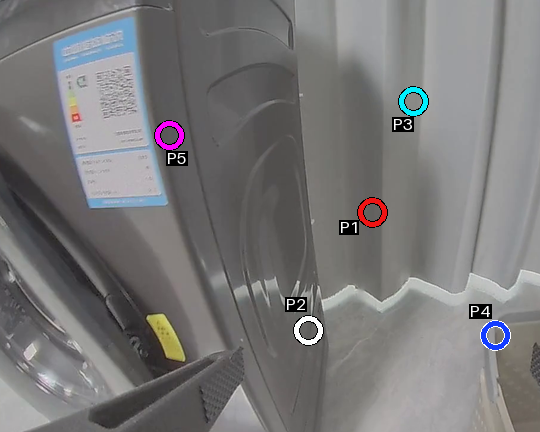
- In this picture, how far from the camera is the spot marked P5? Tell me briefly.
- Maybe 0.187 m.
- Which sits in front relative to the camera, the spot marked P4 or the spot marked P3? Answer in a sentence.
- The spot marked P4 is nearer.
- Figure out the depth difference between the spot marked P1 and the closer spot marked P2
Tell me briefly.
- Close to 0.217 m.
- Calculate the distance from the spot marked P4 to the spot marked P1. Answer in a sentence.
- The distance is about 0.462 m.
